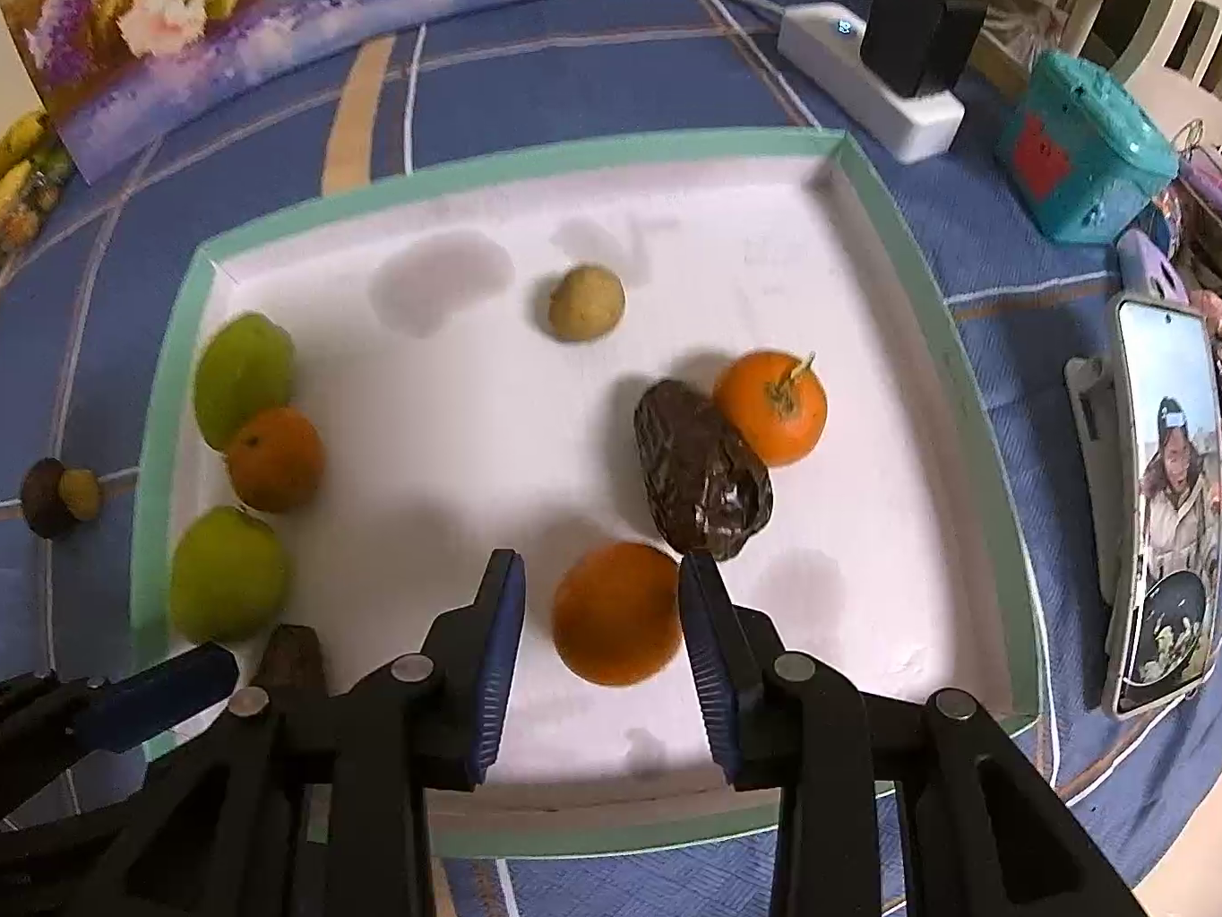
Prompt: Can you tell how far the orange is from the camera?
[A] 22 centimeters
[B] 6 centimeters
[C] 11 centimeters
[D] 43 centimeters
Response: [C]

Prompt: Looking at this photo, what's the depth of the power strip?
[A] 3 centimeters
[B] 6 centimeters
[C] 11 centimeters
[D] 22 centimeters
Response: [D]

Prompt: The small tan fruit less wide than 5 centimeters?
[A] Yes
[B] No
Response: [A]

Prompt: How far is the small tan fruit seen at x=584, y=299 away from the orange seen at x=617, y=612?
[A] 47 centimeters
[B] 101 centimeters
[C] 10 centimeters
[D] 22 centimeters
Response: [C]

